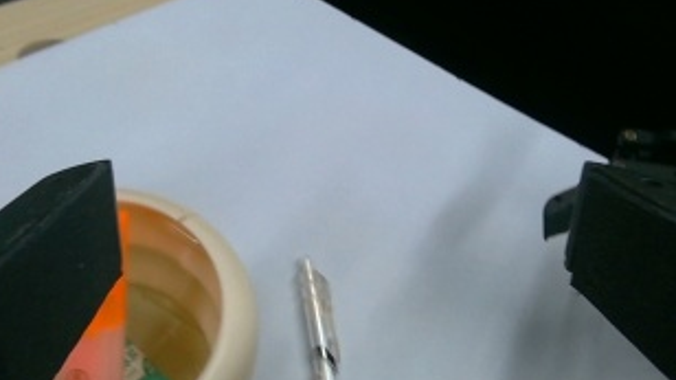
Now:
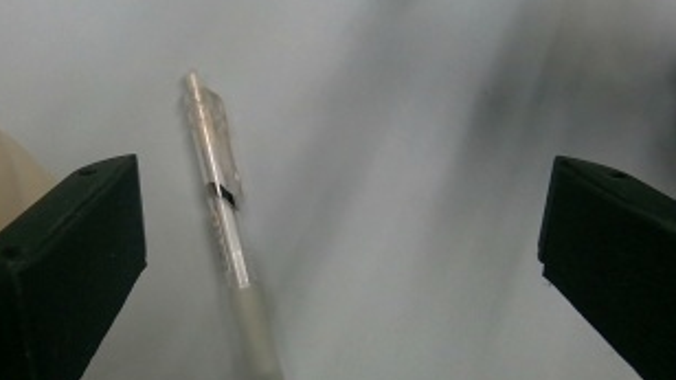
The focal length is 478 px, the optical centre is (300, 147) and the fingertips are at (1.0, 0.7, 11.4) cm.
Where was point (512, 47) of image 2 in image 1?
[544, 285]
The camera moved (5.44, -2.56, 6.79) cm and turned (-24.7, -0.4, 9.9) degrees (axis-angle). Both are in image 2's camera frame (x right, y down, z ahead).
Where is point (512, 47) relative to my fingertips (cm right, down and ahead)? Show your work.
Same point in image 1: (544, 285)
Lens distortion: small
With the camera's turn undone = (544, 285) rotated by (24.7, 0.4, -9.9) degrees = (548, 32)
Disparity in x = 548 - 512 = 36 px
Pixels from centre = 548 - 300 = 248 px
Depth = (focal length * move right - pixels from centre * move ahead) / disparity = (478 * 5.44 - 248 * 6.79) / 36 = (2600.32 - 1683.92) / 36 = 916.4 / 36 = 25.5 cm
Right of the camera = (x - centre x) * depth / focal length = (512 - 300) * 25.5 / 478 = 11.3 cm
Down from the camera = (y - centre y) * depth / focal length = (47 - 147) * 25.5 / 478 = -5.3 cm
Offset = (right, down, depth) - fingertips = (11.3, -5.3, 25.5) - (1.0, 0.7, 11.4) = (10.3, -6.0, 14.1) cm
Would closing now pinch that exact spot? no
